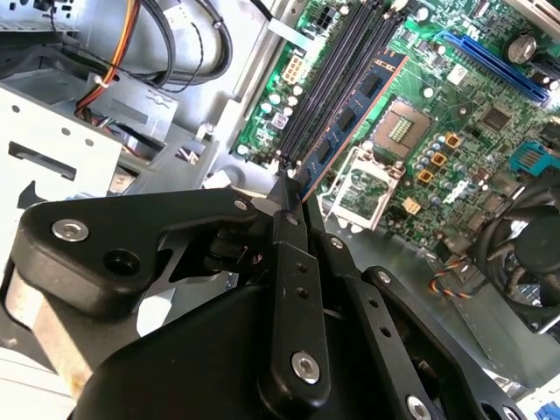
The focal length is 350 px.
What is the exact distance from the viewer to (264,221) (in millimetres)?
116

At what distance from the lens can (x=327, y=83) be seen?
0.896ft

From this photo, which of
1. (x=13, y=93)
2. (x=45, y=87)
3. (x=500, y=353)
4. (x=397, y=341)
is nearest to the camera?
(x=397, y=341)

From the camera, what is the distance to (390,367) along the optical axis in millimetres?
71

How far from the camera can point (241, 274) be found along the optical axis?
109mm

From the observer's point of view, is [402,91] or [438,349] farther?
[402,91]

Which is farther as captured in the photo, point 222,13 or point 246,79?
point 246,79

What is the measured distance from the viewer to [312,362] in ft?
0.213

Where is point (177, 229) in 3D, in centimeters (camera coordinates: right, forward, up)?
(-2.6, 8.8, -0.5)

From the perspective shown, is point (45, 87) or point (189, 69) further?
point (189, 69)

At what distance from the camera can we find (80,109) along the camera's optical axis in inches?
9.45

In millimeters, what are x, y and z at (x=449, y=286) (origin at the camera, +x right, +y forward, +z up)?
(153, 310, -69)

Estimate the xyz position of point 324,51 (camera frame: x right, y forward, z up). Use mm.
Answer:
(35, 265, 122)

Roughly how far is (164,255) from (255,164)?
23.5 centimetres

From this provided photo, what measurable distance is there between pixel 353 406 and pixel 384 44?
0.262 m

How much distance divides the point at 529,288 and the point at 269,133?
226 mm

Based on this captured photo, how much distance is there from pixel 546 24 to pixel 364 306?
291mm

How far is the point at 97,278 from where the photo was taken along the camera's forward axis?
64 mm

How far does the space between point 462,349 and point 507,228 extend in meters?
0.223

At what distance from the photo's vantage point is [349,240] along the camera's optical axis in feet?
0.992

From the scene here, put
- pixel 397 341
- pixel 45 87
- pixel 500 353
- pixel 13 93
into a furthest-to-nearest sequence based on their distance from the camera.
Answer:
1. pixel 500 353
2. pixel 45 87
3. pixel 13 93
4. pixel 397 341

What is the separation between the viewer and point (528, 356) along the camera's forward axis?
9.45 inches

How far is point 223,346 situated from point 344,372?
27 millimetres
